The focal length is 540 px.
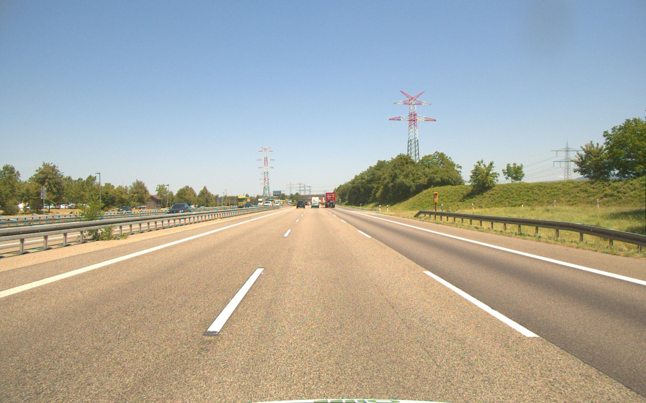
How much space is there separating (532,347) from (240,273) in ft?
22.9

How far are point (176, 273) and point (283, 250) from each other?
5588mm

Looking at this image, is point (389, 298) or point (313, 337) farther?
point (389, 298)

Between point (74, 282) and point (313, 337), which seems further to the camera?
point (74, 282)

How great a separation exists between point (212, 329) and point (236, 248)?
1109cm

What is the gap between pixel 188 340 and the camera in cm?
595

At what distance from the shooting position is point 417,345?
19.3 feet

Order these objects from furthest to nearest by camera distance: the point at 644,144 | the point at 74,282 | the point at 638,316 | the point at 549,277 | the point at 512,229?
the point at 512,229 → the point at 644,144 → the point at 549,277 → the point at 74,282 → the point at 638,316

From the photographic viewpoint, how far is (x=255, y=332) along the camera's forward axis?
6.33 meters

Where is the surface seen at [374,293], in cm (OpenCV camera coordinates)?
(78, 152, 911)

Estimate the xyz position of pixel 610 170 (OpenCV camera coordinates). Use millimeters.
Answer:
(36115, -3366, 69422)

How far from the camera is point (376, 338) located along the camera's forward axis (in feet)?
20.2

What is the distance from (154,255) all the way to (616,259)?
12.5 meters

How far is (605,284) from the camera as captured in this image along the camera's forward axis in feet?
33.3

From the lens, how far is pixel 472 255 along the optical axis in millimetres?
15711

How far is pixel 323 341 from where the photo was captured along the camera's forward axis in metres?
5.95

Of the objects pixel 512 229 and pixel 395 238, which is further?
pixel 512 229

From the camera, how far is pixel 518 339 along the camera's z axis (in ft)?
20.1

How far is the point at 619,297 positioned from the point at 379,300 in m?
3.92

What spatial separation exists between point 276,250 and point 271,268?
447 cm

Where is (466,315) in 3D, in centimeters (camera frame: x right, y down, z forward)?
(189, 152, 739)

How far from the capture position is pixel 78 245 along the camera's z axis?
18.6 meters

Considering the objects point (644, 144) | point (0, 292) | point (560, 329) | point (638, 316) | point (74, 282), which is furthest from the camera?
point (644, 144)
